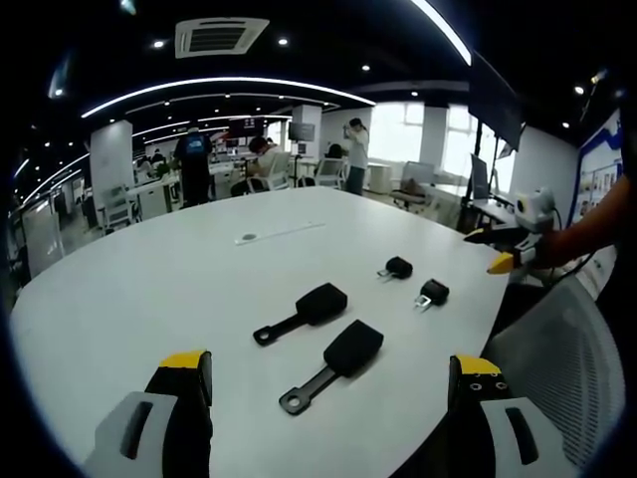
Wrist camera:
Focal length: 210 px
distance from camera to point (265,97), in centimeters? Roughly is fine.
The depth is 468 centimeters.
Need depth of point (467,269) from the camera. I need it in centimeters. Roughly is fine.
Approximately 49 centimeters.
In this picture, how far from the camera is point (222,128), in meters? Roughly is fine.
The camera is 5.04 meters from point (222,128).
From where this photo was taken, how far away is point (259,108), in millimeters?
It's 5508 millimeters away.
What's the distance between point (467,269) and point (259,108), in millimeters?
Somewhere around 7583 millimeters.
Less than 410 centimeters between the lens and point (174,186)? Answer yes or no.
yes
